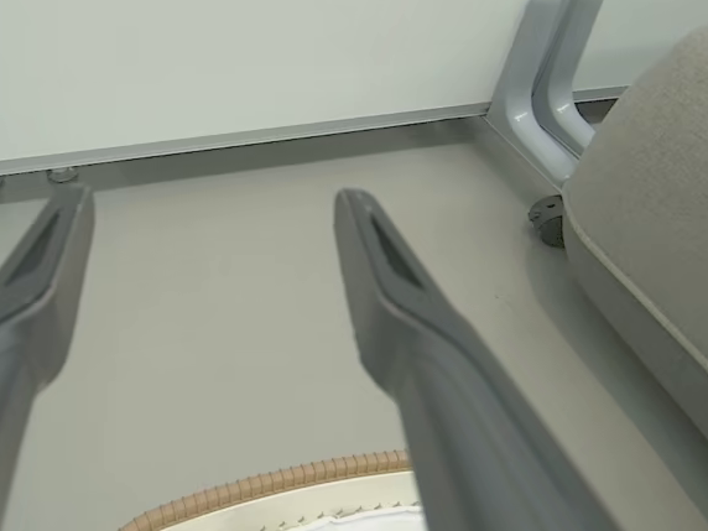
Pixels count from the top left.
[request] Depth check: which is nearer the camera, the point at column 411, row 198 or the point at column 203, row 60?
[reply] the point at column 203, row 60
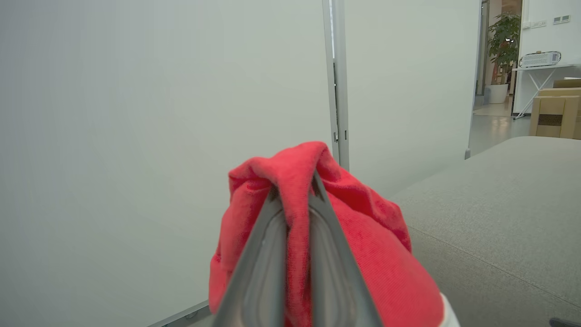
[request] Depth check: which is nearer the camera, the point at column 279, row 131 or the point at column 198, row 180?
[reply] the point at column 198, row 180
